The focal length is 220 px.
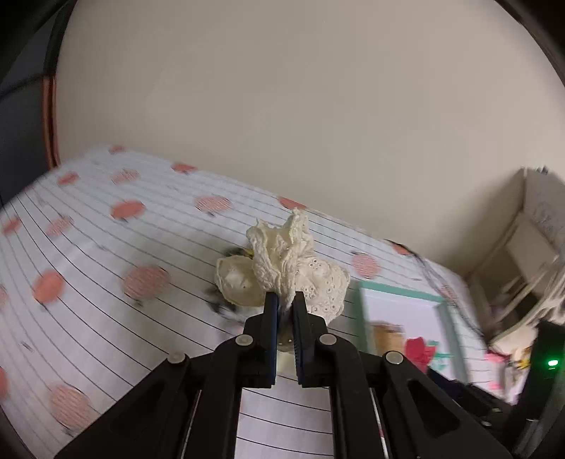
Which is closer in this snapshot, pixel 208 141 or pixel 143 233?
pixel 143 233

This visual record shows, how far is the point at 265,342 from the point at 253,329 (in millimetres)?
11

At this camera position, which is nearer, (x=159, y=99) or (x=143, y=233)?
(x=143, y=233)

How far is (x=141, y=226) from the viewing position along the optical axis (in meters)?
0.320

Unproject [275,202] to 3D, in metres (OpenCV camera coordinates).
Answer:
(-0.013, -0.091, 0.475)

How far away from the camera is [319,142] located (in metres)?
0.439

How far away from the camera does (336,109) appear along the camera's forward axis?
15.42 inches

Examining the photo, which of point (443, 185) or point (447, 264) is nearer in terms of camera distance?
point (443, 185)

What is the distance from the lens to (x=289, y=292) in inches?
4.32

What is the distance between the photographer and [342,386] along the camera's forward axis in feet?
0.172

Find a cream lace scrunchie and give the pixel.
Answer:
[283,268]

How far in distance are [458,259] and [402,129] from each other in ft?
1.405

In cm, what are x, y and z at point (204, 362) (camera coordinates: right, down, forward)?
(-2.9, 4.4, 6.8)

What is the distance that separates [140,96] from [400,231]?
0.863 meters

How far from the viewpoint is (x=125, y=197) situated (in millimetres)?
359

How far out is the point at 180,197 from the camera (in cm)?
40.4

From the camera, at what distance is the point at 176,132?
48.9 cm

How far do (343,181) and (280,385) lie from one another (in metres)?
0.427
